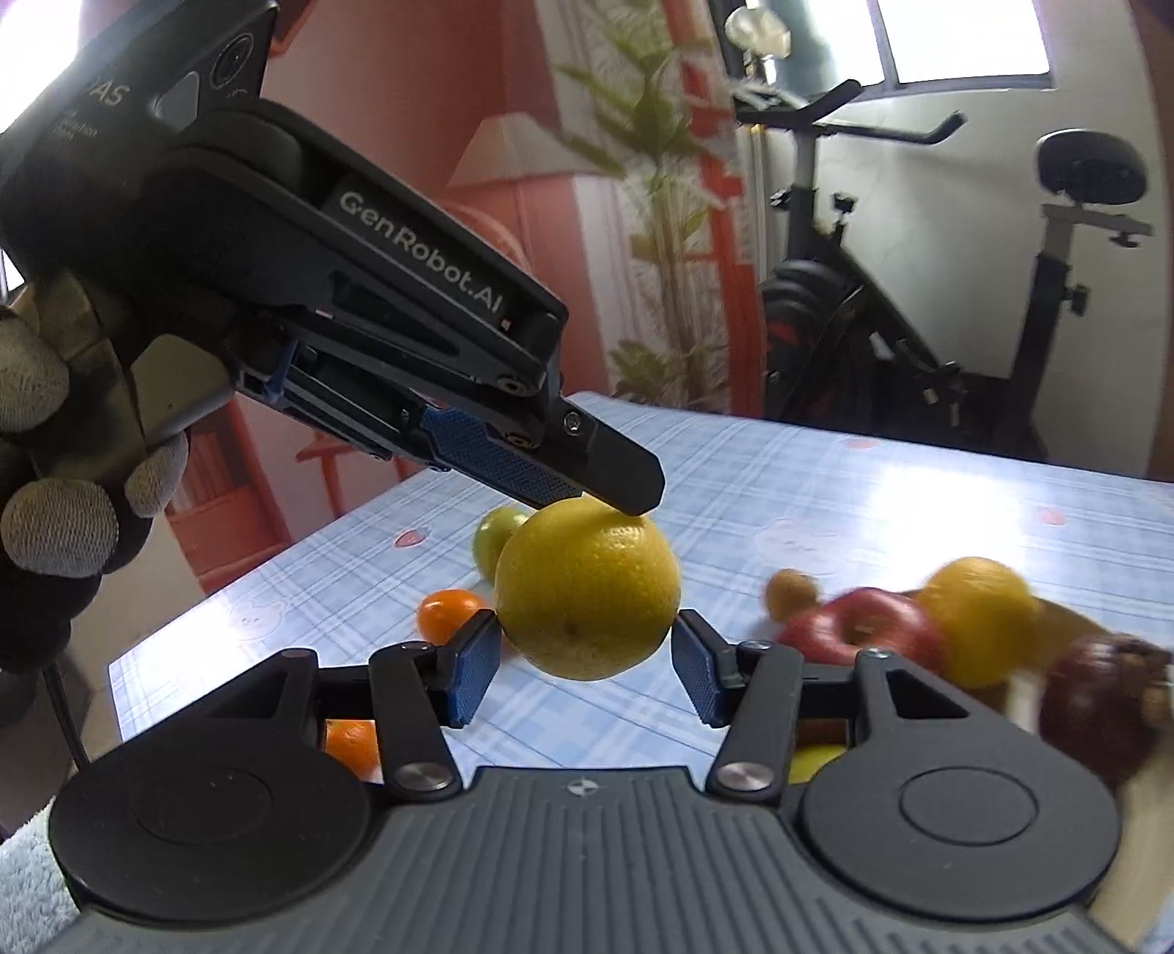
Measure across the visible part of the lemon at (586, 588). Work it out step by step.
Actual size: about 4.1 cm
Edges: (556, 675), (614, 509)
Size in pixels = sqrt((614 - 556)^2 + (675 - 509)^2) = 176 px
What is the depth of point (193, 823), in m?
0.04
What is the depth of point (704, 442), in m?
0.46
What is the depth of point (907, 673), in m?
0.07
